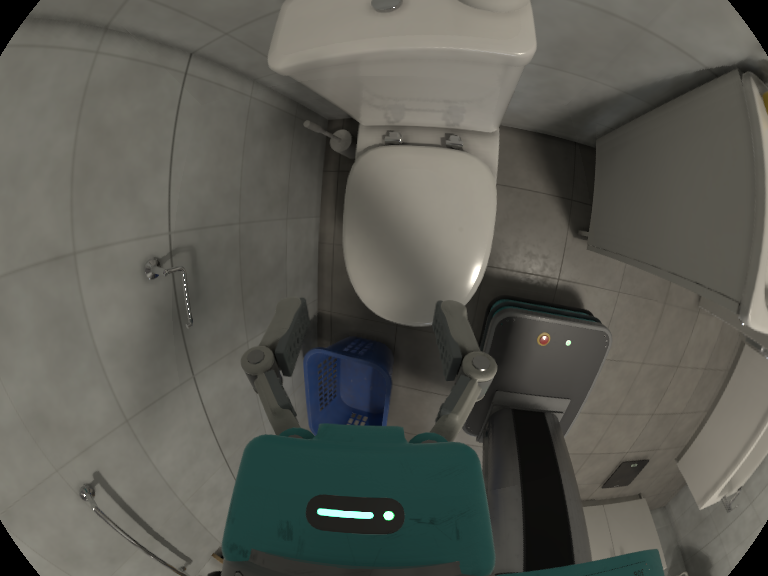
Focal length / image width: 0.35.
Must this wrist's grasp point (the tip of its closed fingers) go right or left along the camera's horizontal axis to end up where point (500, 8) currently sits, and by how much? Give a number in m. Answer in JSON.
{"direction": "right", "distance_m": 0.145}

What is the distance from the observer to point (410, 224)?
624mm

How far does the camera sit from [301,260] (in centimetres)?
110.4

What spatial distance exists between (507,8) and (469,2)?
0.047m

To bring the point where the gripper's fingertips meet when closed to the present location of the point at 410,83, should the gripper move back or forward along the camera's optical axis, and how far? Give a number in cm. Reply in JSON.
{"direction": "forward", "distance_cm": 22.5}

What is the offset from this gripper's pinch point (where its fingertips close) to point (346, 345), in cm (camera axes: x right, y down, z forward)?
(-15.8, 23.8, 103.8)

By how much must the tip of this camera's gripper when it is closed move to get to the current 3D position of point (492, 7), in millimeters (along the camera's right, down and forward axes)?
(135, -347, 57)

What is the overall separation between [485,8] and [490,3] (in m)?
0.013

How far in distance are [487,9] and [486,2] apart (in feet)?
0.047

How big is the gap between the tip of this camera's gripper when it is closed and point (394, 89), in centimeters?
43.5

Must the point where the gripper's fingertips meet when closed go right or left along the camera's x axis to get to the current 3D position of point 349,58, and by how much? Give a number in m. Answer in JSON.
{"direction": "left", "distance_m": 0.040}

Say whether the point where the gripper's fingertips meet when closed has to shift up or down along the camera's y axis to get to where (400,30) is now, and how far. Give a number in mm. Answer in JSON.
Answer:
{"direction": "up", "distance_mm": 331}

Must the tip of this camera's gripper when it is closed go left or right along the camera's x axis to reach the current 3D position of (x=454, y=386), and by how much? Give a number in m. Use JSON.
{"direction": "right", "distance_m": 0.029}

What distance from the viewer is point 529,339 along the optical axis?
79.3cm

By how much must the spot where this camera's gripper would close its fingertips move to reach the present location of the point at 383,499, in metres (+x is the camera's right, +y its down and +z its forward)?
(0.006, 0.028, -0.078)

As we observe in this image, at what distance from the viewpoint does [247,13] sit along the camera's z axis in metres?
0.273

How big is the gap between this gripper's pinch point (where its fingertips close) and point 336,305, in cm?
118.1

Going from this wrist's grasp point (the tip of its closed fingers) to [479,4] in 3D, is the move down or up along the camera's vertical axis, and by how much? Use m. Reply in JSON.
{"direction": "up", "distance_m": 0.351}

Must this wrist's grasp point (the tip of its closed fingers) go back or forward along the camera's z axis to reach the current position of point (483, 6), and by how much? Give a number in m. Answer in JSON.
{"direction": "forward", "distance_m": 0.061}

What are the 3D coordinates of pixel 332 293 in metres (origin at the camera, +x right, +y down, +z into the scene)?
(-0.244, 0.026, 1.266)
